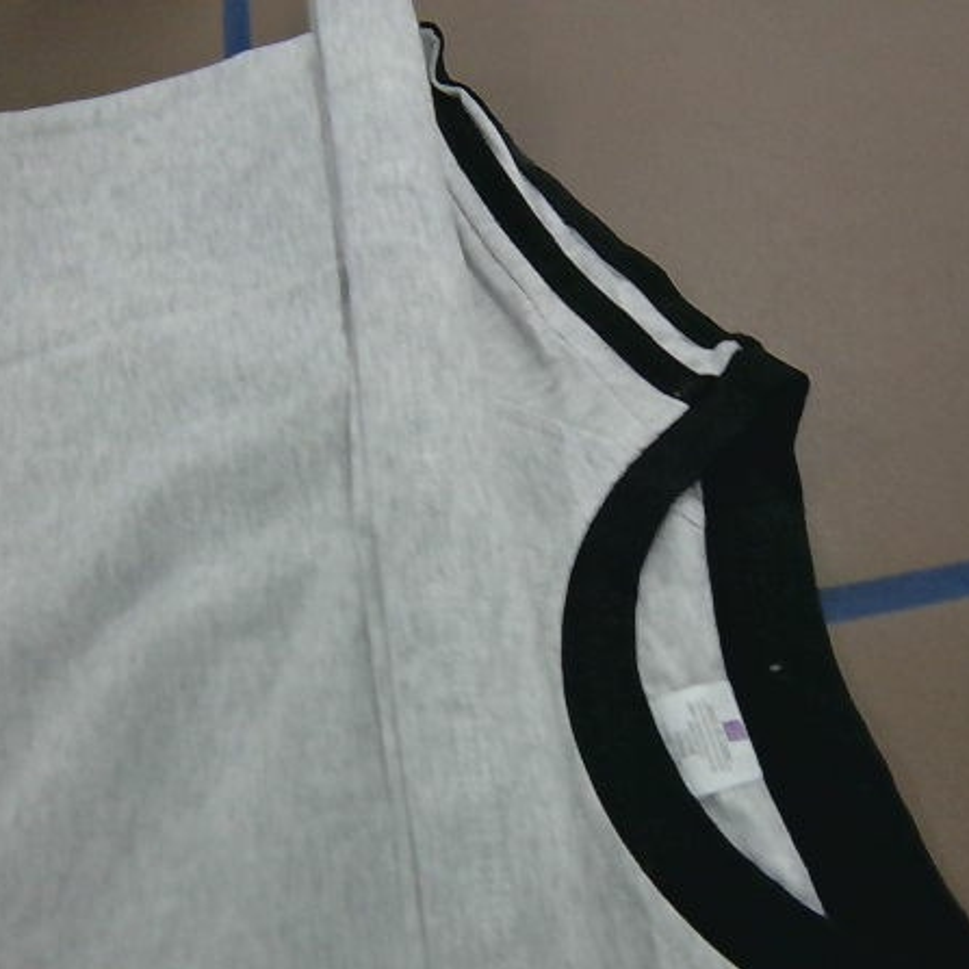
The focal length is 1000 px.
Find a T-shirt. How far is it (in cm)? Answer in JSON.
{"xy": [365, 677], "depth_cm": 25.7}
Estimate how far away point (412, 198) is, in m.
0.32
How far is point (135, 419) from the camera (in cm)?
29.9
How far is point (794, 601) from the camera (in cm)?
26.3
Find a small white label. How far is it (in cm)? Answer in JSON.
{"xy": [701, 727], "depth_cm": 24.9}
